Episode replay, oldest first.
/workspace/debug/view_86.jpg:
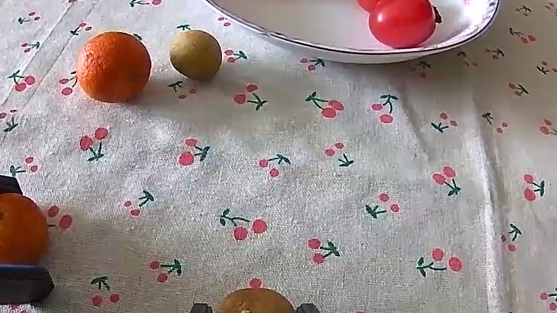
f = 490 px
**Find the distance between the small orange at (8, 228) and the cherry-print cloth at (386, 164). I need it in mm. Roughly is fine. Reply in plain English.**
154 mm or so.

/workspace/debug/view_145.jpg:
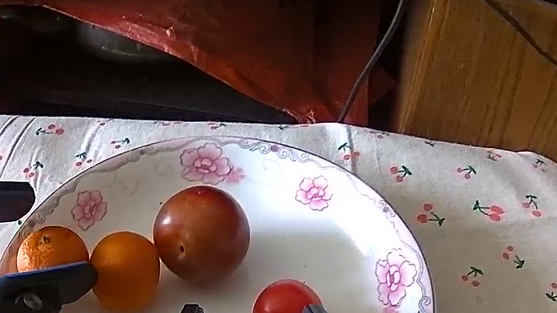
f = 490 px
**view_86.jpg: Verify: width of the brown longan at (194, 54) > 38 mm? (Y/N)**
N

